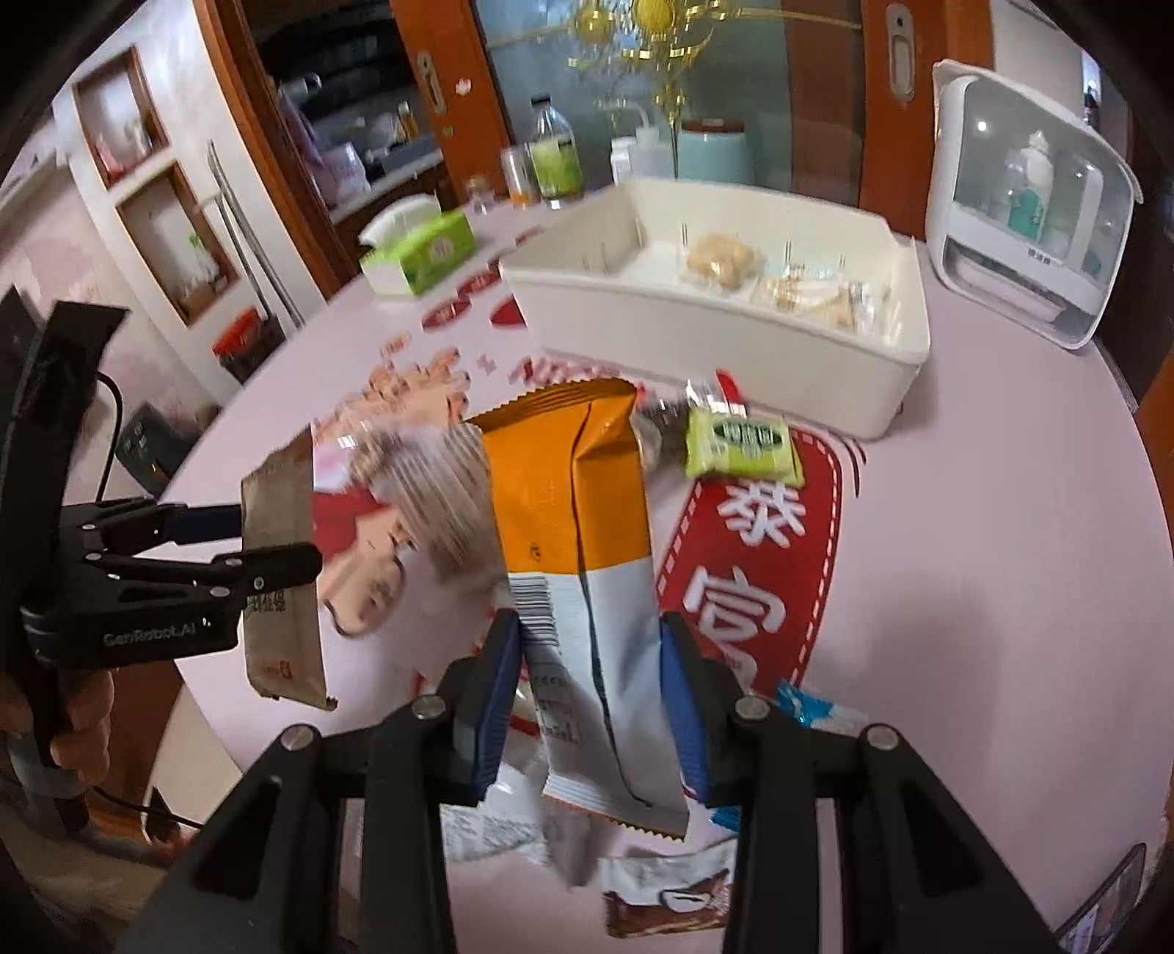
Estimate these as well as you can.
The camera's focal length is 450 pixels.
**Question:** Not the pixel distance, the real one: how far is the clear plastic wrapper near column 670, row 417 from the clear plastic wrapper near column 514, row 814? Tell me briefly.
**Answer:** Roughly 9.5 inches in a straight line.

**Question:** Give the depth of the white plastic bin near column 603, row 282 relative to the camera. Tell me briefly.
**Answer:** Roughly 10.7 inches from the viewpoint.

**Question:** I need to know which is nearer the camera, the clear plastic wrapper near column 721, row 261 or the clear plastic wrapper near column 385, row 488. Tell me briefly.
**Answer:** Should be the clear plastic wrapper near column 385, row 488.

